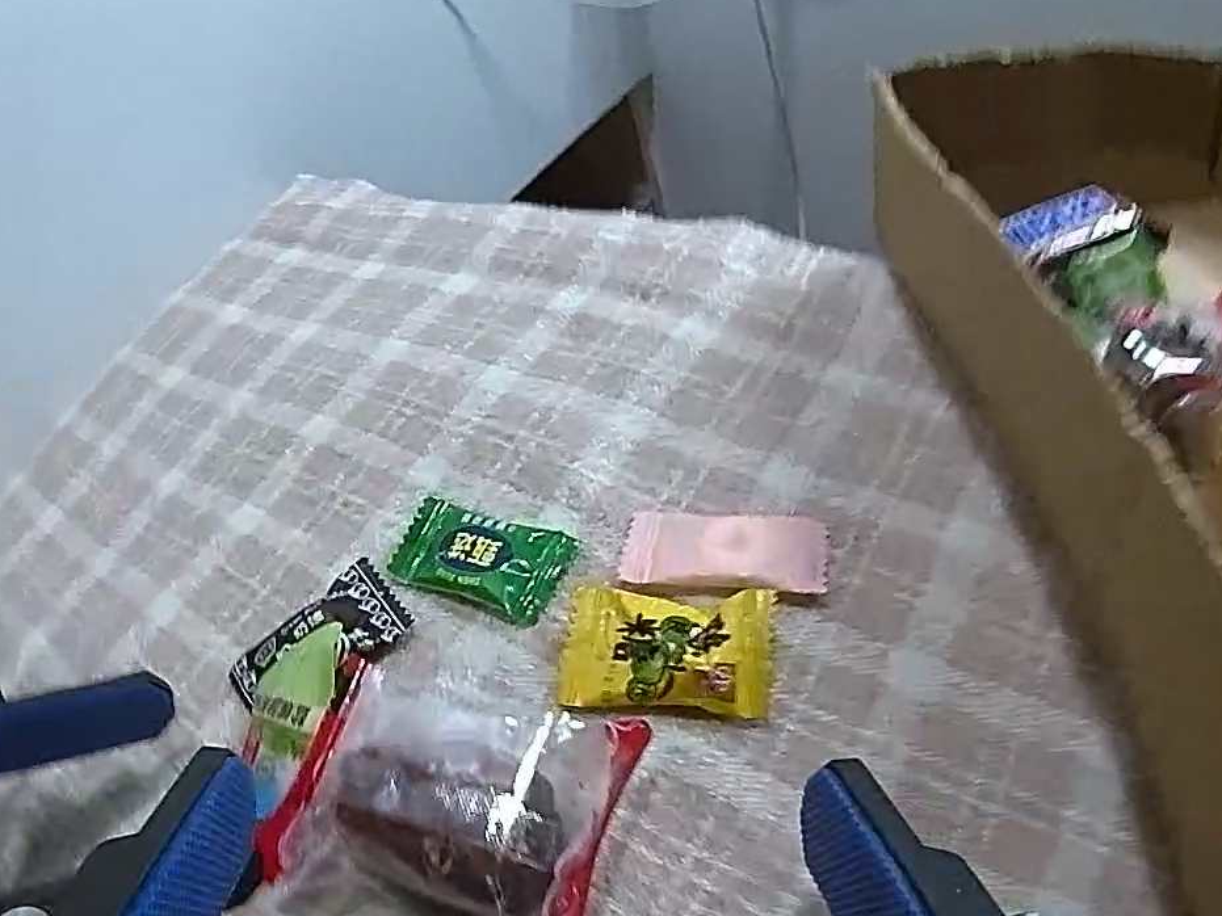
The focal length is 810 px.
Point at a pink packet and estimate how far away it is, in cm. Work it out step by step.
Location: (672, 551)
Edge pixels: (624, 551), (826, 555)
Span in the image = √((826 - 624)² + (555 - 551)²) = 202 px
Actual span ≈ 4.8 cm
Depth = focal length · actual span / span in the image = 810 · 4.8 / 202 = 19.2 cm
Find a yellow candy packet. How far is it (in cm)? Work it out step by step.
Location: (635, 651)
Edge pixels: (565, 646), (770, 654)
Span in the image = √((770 - 565)² + (654 - 646)²) = 205 px
Actual span ≈ 4.6 cm
Depth = focal length · actual span / span in the image = 810 · 4.6 / 205 = 18.2 cm
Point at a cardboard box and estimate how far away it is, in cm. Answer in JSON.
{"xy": [1154, 113], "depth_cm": 18.6}
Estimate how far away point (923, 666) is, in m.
0.159
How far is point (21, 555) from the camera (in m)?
0.276
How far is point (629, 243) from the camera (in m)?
0.262
